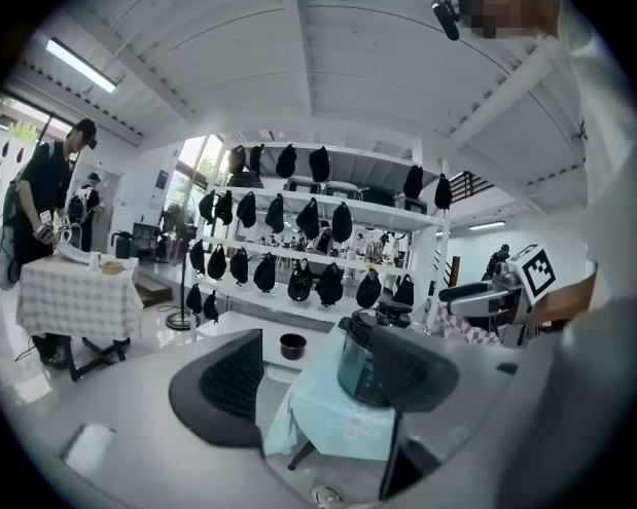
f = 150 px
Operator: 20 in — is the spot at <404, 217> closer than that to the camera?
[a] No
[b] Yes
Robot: a
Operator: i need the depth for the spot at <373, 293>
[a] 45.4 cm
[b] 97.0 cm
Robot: b
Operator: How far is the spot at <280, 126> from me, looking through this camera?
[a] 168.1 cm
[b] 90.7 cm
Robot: a
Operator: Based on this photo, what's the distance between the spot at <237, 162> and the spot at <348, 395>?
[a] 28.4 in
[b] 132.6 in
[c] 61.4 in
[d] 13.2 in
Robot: c
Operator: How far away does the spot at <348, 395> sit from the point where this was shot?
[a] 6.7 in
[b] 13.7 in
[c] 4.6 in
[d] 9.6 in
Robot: b
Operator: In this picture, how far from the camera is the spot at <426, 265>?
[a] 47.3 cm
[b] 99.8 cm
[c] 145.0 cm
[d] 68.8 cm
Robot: c
